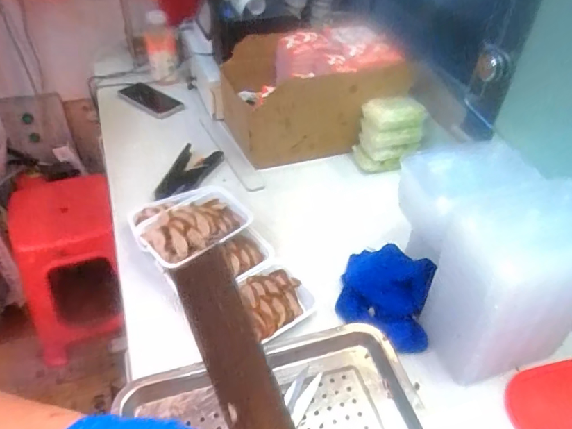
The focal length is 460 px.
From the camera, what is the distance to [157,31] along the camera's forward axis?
1158 millimetres

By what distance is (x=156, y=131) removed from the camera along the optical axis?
1041 mm

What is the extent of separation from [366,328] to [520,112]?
0.40 metres

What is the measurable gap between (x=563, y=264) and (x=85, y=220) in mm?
1161

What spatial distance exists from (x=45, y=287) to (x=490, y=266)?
3.830 ft

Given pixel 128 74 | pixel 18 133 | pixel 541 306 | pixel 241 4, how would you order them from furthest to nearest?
pixel 18 133, pixel 128 74, pixel 241 4, pixel 541 306

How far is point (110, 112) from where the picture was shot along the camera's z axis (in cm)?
109.7

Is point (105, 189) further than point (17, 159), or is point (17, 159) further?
point (17, 159)

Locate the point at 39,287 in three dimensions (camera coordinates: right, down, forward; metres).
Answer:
(-0.669, 0.197, 1.249)

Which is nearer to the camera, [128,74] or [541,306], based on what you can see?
[541,306]

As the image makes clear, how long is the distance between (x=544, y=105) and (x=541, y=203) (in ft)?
0.75

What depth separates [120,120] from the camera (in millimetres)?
1086

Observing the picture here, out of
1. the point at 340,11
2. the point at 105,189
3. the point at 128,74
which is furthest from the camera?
the point at 105,189

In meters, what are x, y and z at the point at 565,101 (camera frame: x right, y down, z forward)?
(0.393, -0.159, 0.646)

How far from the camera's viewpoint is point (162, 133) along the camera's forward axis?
1034mm

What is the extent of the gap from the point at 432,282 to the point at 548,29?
37.4cm

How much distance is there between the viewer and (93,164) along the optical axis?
5.627ft

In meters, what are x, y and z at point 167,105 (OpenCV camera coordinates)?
(-0.285, -0.263, 1.106)

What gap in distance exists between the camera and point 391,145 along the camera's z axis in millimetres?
866

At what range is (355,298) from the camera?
668 mm

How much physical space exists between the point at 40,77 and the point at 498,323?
4.782ft

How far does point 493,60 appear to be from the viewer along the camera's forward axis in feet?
2.18
